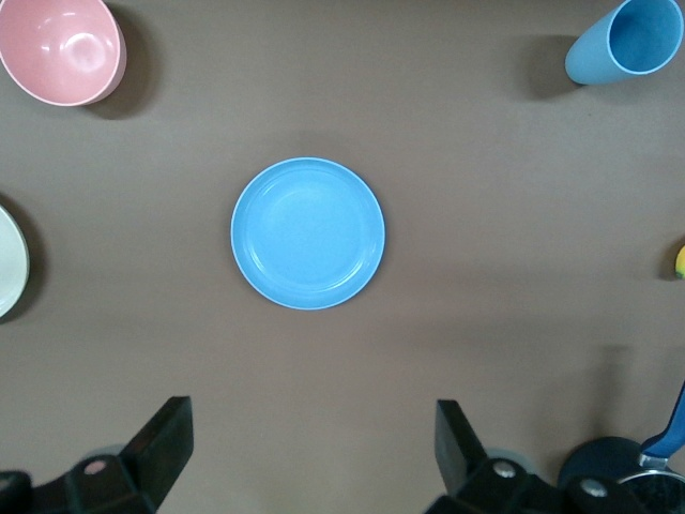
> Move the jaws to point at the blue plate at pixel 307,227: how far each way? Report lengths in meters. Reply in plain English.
You point straight at the blue plate at pixel 307,227 after moving 0.04m left and 0.06m up.
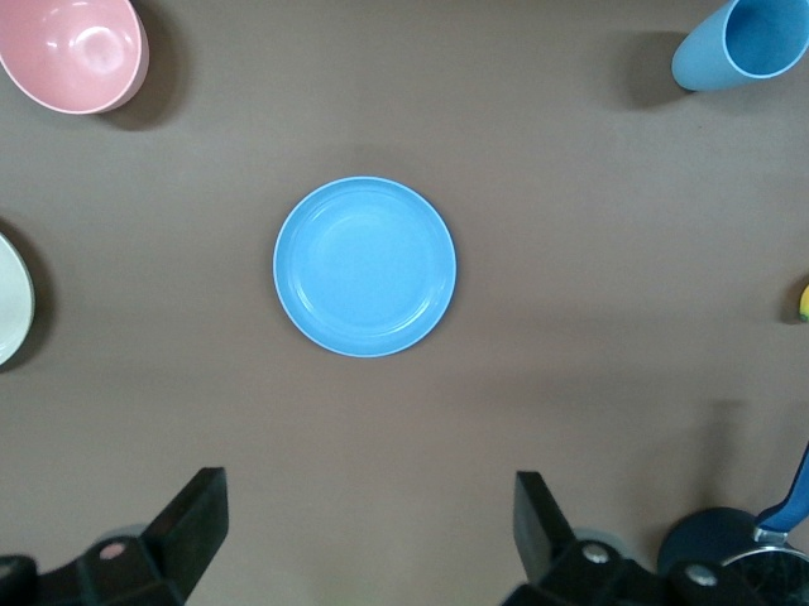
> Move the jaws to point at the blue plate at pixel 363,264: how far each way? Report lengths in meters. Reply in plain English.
You point straight at the blue plate at pixel 363,264 after moving 0.04m left and 0.06m up.
